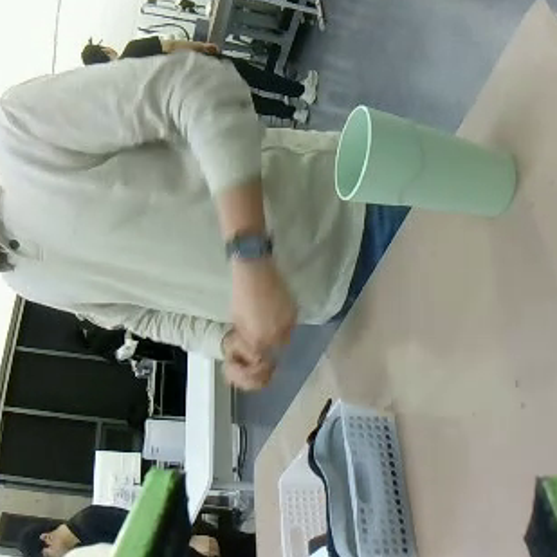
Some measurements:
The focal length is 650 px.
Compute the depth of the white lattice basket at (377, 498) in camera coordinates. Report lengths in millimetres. 708 millimetres
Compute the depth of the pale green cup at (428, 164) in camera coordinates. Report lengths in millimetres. 560 millimetres
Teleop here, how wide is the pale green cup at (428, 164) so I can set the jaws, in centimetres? 7.2 centimetres
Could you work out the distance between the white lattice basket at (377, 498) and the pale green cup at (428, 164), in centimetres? 37.7 centimetres
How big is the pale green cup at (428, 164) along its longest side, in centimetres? 17.2 centimetres
